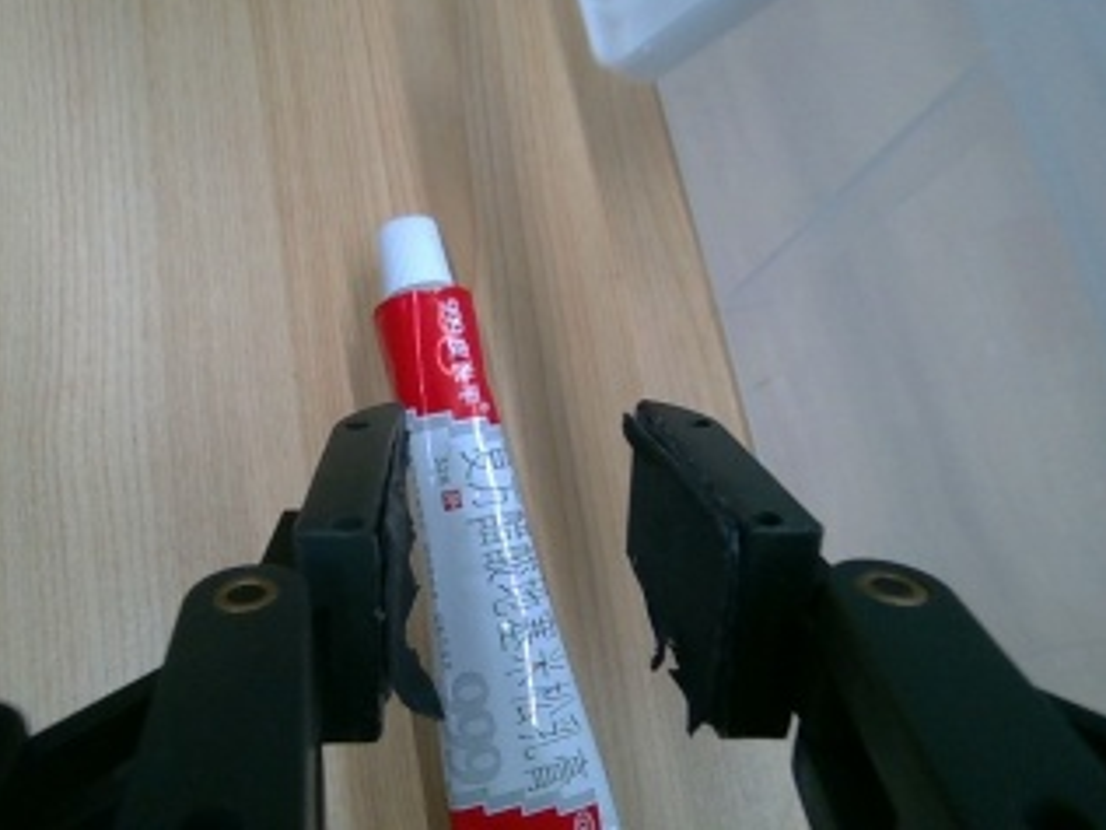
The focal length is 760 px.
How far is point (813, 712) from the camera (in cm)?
7.0
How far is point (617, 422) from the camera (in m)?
0.17
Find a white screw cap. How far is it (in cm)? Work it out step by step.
Pixel: (414, 260)
Edge pixels: (384, 258), (443, 248)
Span in pixels = sqrt((443 - 384)**2 + (258 - 248)**2) = 60 px
Actual span ~ 1.2 cm
Distance from the camera = focal length * actual span / span in pixels = 760 * 1.2 / 60 = 15.2 cm
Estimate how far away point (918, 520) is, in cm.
17.5
